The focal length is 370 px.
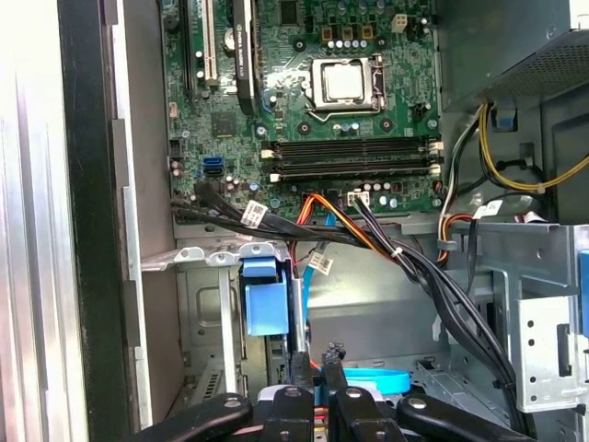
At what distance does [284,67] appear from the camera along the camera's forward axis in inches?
12.85

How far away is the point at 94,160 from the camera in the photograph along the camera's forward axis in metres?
0.163

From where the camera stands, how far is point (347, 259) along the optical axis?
1.149 ft

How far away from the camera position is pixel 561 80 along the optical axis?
27.6 centimetres

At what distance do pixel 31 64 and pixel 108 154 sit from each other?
0.254m

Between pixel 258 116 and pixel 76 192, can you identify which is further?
pixel 258 116

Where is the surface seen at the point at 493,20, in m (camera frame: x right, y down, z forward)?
(0.144, -0.148, 0.260)

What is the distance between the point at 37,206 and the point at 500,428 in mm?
383

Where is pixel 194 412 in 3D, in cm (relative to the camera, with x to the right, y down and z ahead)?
(-2.8, 5.2, 10.0)

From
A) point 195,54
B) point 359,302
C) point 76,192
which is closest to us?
point 76,192

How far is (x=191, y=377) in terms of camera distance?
1.081 ft

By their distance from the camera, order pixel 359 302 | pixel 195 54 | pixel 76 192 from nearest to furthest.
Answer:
pixel 76 192, pixel 195 54, pixel 359 302

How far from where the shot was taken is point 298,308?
0.199 metres

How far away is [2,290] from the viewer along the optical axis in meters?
0.330

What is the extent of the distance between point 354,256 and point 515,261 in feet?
0.465

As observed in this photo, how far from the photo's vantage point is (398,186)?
12.94 inches

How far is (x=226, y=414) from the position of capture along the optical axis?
3.92 inches

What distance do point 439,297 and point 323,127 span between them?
175 millimetres

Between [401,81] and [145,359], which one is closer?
[145,359]

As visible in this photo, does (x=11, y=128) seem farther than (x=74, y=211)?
Yes

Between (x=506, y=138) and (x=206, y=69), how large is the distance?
289 millimetres

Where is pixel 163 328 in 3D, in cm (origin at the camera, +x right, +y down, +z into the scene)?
(-10.1, 8.0, 28.0)

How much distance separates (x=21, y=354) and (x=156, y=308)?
17.4cm
